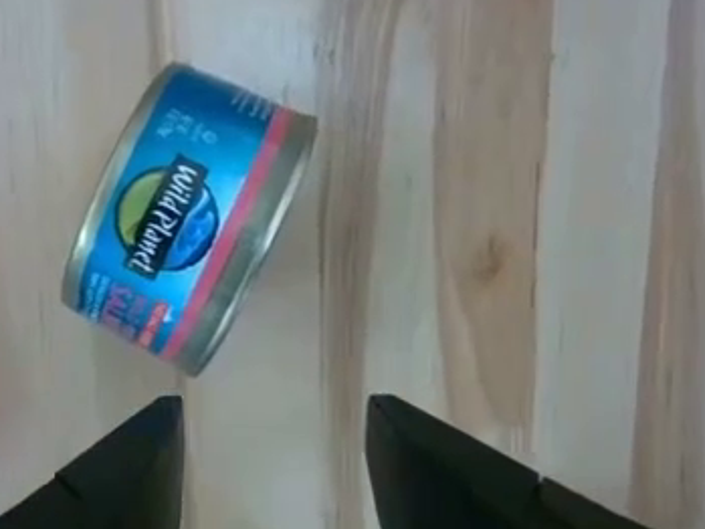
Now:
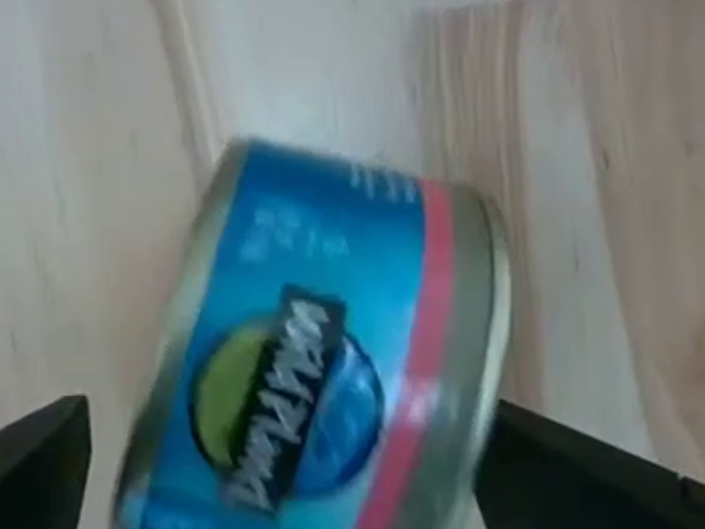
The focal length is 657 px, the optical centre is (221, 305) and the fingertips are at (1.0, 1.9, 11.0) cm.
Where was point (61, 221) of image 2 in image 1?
[54, 102]
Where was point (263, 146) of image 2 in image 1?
[188, 69]
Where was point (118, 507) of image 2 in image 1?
[70, 264]
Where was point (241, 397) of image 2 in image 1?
[144, 211]
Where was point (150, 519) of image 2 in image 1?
[87, 274]
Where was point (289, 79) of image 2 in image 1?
[232, 26]
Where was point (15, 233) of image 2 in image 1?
[21, 105]
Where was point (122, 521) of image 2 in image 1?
[71, 275]
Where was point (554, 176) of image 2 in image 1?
[405, 121]
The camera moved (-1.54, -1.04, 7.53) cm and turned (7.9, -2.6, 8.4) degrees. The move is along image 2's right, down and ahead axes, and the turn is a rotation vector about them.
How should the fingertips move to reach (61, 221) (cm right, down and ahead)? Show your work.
Match in image 1: (54, 102)
Lens distortion: small
With the camera's turn undone = (54, 102) rotated by (-7.9, 2.6, -8.4) degrees = (70, 222)
Parallax in x = 70 - 61 = 9 px, too small to triangulate
Depth ≈ 16.2 cm
Right of the camera = (x - centre x) * depth / focal length = (61 - 221) * 16.2 / 657 = -3.9 cm
Down from the camera = (y - centre y) * depth / focal length = (221 - 305) * 16.2 / 657 = -2.1 cm
From the fingertips = (right, down, depth) - fingertips = (-3.9, -2.1, 16.2) - (1.0, 1.9, 11.0) = (-4.9, -4.0, 5.2) cm
Would closing now pinch that exact spot? no
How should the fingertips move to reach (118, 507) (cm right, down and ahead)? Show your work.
Match in image 1: (70, 264)
Lens distortion: small
With the camera's turn undone = (70, 264) rotated by (-7.9, 2.6, -8.4) degrees = (103, 375)
Parallax in y = 375 - 507 = -132 px
Pixels from centre = 375 - 305 = 70 px
Depth = (focal length * move down - pixels from centre * move ahead) / parallax = (657 * (-1.04) - 70 * 7.53) / (-132) = (-683.28 - 527.1) / (-132) = -1210.38 / (-132) = 9.2 cm
Right of the camera = (x - centre x) * depth / focal length = (118 - 221) * 9.2 / 657 = -1.4 cm
Down from the camera = (y - centre y) * depth / focal length = (507 - 305) * 9.2 / 657 = 2.8 cm
From the fingertips = (right, down, depth) - fingertips = (-1.4, 2.8, 9.2) - (1.0, 1.9, 11.0) = (-2.4, 0.9, -1.8) cm
Would closing now pinch that exact spot? maybe
